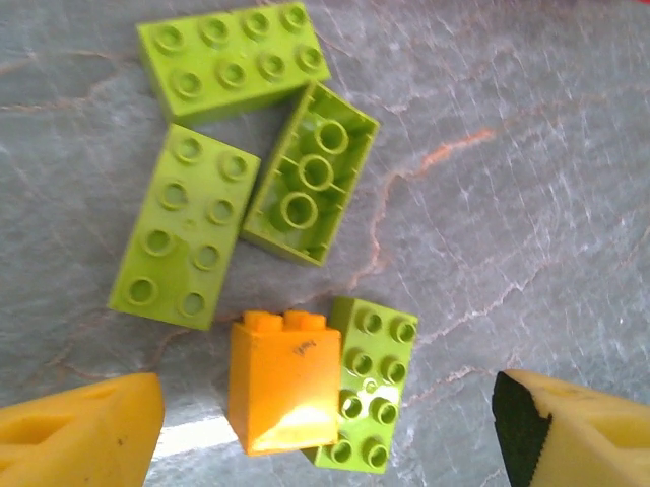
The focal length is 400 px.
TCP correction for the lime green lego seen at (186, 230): 46mm left and 19mm up.
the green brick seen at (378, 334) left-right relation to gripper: Right.
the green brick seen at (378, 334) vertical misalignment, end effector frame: 29mm down.
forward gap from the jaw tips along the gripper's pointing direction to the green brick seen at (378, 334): 59mm.
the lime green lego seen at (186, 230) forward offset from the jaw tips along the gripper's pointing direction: 51mm.
